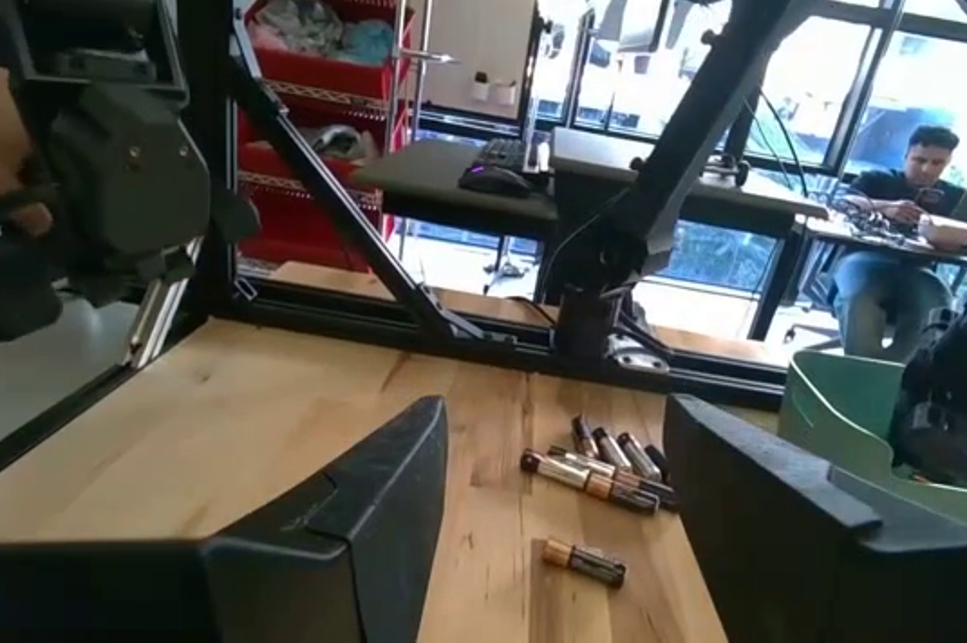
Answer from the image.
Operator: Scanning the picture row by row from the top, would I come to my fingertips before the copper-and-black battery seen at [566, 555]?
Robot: Yes.
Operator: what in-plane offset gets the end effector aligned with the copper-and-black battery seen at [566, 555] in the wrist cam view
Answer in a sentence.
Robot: Pointing the fingers straight at the copper-and-black battery seen at [566, 555] calls for a shift of 2.4 centimeters to the right and 19.6 centimeters down.
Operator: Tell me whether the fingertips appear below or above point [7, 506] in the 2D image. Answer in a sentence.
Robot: The fingertips appear above point [7, 506] in the 2D image.
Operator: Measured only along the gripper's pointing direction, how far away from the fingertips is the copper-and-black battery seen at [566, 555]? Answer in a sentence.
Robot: Counting only the direction the gripper points, the copper-and-black battery seen at [566, 555] is ahead of the jaw tips by 17.7 centimeters.
